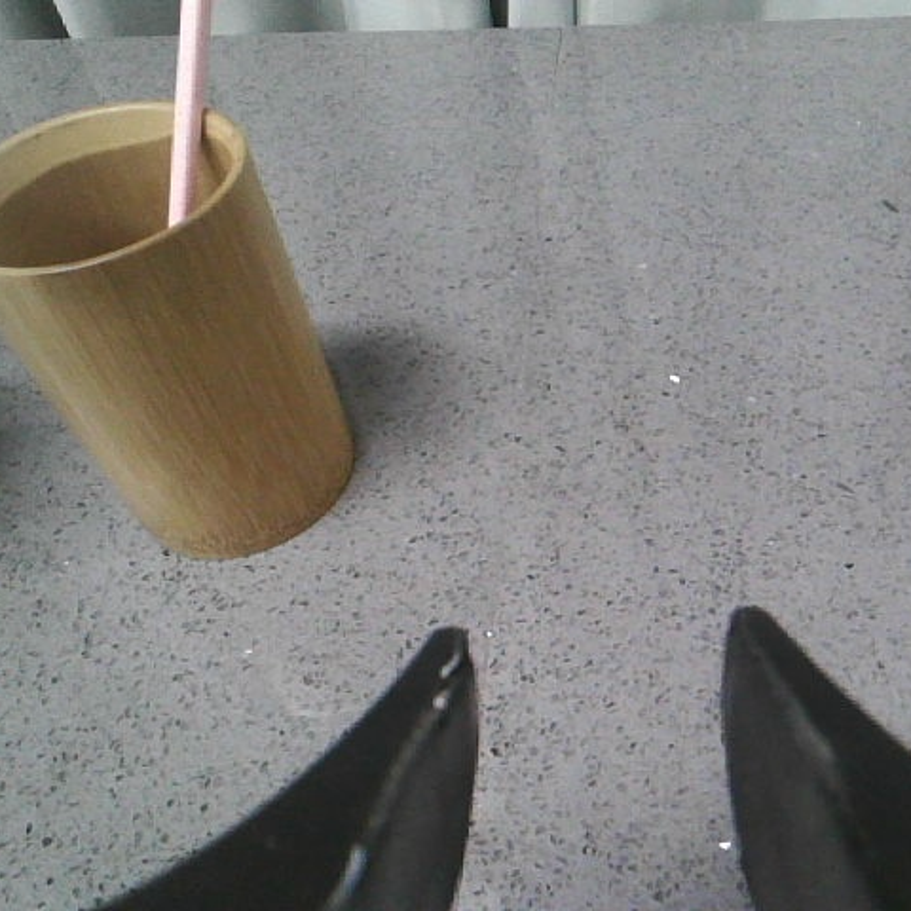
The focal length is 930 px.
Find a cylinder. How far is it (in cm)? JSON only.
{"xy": [171, 361], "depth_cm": 25.5}
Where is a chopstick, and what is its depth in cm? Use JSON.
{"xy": [186, 112], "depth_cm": 27.1}
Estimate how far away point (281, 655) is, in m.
0.30
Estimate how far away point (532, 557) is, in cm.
32.2
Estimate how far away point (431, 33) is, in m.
0.58
